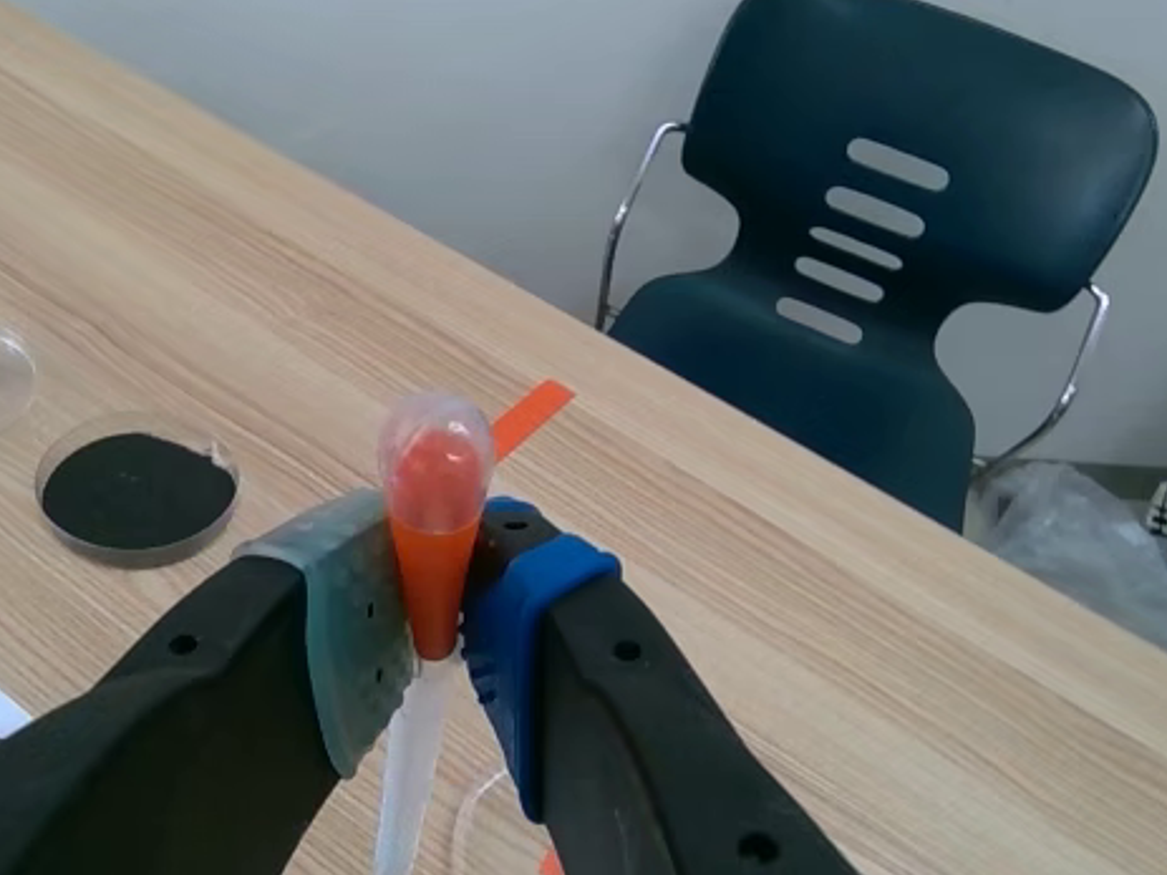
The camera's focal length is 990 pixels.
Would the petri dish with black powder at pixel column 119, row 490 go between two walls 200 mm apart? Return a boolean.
true
